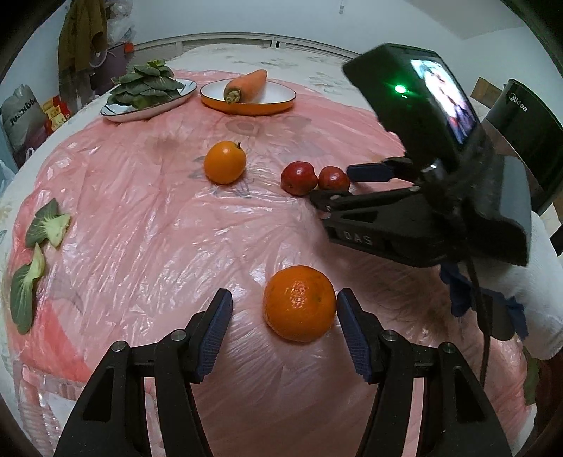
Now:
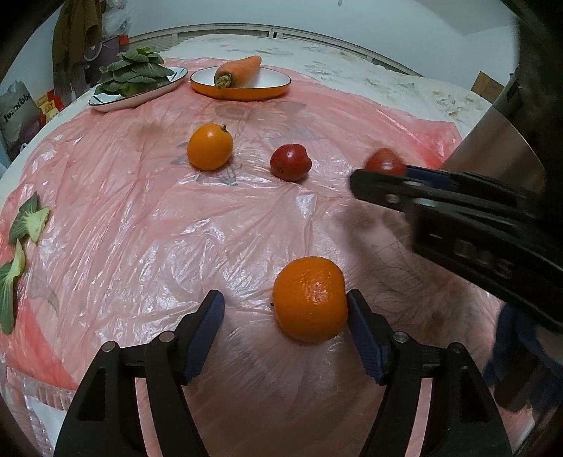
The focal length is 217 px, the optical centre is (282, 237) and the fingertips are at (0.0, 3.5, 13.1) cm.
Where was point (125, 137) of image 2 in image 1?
[142, 150]
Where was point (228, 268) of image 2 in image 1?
[245, 272]
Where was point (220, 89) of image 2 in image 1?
[230, 104]
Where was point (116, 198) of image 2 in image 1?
[138, 208]
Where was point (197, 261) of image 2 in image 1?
[217, 266]
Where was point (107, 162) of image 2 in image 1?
[126, 174]
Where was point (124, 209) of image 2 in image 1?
[147, 219]
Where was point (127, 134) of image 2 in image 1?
[144, 147]
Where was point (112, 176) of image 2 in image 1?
[132, 187]
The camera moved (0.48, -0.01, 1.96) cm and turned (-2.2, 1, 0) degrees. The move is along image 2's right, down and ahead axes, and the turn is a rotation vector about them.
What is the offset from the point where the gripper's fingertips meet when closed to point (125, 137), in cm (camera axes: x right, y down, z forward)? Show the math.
In image 1: (142, 150)
Lens distortion: too large to triangulate
Depth: about 16.7 cm
Right of the camera: about -16.7 cm
Down from the camera: about -10.7 cm
From the fingertips = (right, down, depth) - fingertips = (-16.7, -10.7, 16.7) - (0.0, 3.5, 13.1) = (-16.7, -14.2, 3.6) cm
Between the fingers? no
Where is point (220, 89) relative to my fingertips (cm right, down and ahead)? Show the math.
In image 1: (230, 104)
Lens distortion: too large to triangulate
Depth: about 22.7 cm
Right of the camera: about -8.2 cm
Down from the camera: about -19.5 cm
From the fingertips = (right, down, depth) - fingertips = (-8.2, -19.5, 22.7) - (0.0, 3.5, 13.1) = (-8.2, -23.0, 9.6) cm
Between the fingers? no
